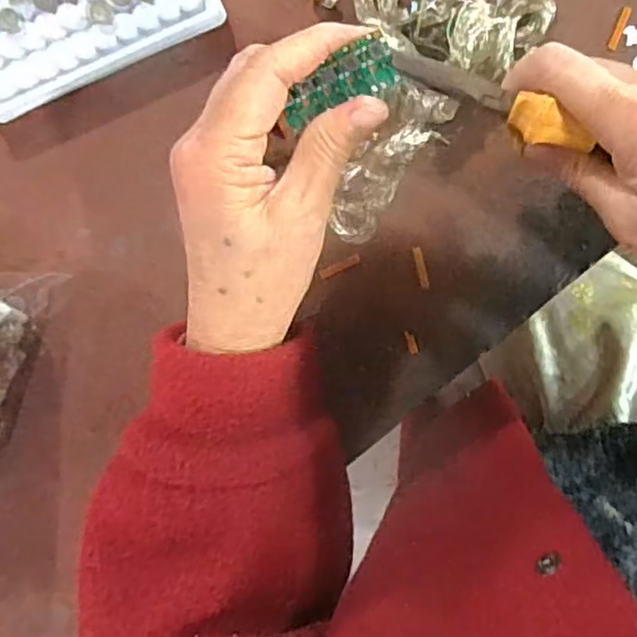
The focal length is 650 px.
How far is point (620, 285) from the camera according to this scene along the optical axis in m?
0.440

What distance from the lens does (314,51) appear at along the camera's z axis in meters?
0.237

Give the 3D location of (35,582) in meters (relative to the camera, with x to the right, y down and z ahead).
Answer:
(-0.145, 0.138, 0.391)

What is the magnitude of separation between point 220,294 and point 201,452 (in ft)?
0.212

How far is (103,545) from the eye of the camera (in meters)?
0.293

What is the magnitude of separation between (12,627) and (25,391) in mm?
126

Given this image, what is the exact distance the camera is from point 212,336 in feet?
0.902

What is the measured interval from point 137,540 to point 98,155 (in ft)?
0.634

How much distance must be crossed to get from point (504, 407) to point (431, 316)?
0.106 metres

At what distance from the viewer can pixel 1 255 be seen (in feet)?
1.202

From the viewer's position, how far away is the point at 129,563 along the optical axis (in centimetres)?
28.6

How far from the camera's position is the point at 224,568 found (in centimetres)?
28.2

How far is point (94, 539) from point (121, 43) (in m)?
0.231

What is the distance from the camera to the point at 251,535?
0.928ft

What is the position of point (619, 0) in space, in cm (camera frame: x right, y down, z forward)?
(15.2, -16.1, 29.5)

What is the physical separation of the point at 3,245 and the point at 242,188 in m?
0.182

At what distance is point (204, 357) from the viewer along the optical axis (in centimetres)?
27.2

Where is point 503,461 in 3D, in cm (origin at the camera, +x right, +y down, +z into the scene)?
(10.8, 8.0, 36.3)
